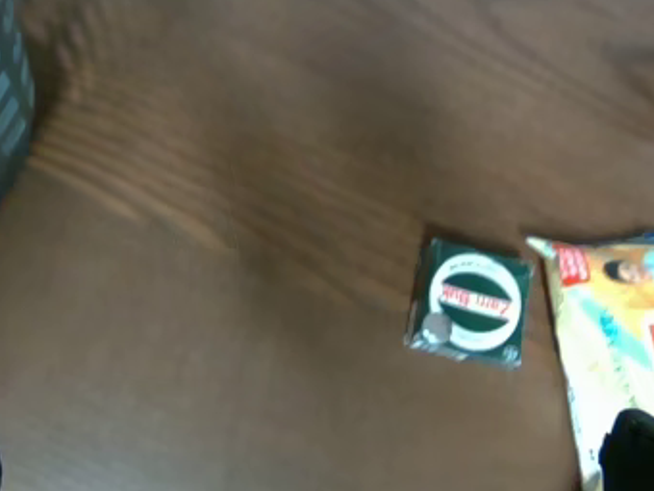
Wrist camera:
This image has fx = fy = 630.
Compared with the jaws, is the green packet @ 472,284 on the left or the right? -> Right
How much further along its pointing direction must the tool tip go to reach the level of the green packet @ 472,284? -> 240 mm
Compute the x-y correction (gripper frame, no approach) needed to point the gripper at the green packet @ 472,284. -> 103 mm to the right, 117 mm down
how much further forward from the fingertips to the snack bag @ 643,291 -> 224 mm
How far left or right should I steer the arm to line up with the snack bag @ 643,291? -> 195 mm to the right
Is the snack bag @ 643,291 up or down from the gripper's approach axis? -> Down
